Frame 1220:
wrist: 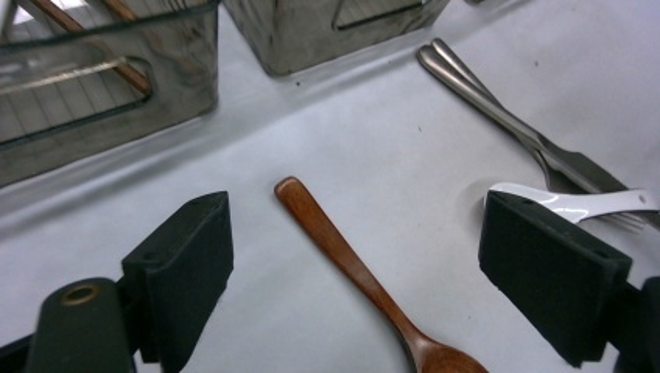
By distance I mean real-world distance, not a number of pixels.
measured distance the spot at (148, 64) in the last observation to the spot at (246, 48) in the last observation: 3.7 inches.
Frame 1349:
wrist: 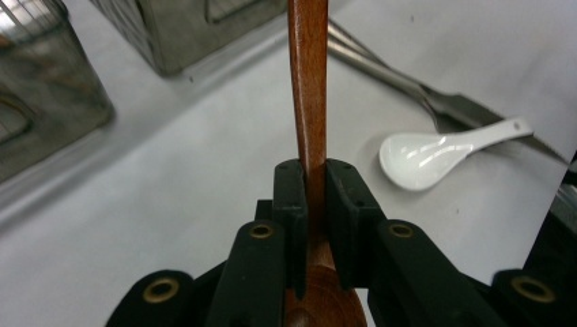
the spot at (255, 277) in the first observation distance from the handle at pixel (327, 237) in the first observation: 1.7 inches.
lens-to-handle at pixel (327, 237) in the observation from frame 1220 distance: 7.2 inches.
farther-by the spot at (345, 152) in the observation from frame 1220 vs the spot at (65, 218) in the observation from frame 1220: 2.1 inches.
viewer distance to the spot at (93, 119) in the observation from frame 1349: 6.4 inches.
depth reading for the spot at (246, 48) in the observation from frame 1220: 8.4 inches.
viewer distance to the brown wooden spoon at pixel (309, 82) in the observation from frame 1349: 3.5 inches.
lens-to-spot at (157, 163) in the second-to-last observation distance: 6.9 inches.
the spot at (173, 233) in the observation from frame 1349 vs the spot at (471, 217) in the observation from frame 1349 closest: The spot at (173, 233) in the observation from frame 1349.
